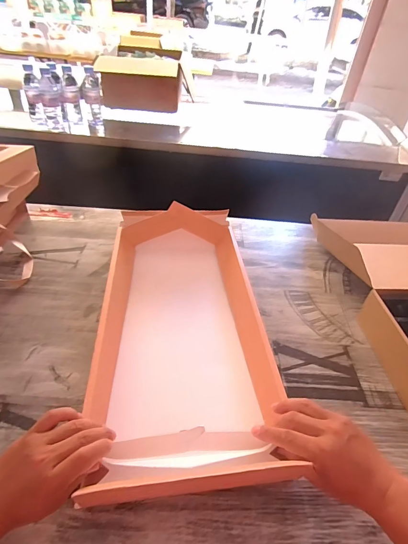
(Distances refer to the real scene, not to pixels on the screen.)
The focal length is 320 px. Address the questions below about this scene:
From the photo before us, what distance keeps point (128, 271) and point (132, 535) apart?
1.486 ft

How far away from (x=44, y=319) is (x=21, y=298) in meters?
0.08

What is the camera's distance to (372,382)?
0.56 meters

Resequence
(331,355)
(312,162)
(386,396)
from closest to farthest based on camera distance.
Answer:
(386,396)
(331,355)
(312,162)

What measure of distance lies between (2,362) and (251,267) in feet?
1.75

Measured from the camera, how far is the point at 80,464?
348mm

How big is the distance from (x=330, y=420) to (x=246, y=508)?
155mm

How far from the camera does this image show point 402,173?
1.22m

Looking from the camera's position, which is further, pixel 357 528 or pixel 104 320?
pixel 104 320

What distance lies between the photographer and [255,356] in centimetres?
53.6

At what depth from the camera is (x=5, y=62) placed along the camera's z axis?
145.2cm

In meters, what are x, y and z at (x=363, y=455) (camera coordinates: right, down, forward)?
(0.183, 0.211, 0.372)

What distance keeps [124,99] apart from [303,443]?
4.619 feet

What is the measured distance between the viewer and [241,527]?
0.39 meters

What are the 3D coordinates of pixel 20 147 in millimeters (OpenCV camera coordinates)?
(-378, -256, 668)

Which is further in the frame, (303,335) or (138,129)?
(138,129)

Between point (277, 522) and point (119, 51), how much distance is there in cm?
179.2

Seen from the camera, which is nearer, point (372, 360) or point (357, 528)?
point (357, 528)

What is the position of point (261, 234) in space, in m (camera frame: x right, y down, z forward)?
(0.159, -0.104, 0.895)

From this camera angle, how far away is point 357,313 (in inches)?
26.61

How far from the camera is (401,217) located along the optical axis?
1277 millimetres

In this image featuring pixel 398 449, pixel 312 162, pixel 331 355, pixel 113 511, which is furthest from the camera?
pixel 312 162

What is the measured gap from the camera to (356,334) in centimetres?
63.9
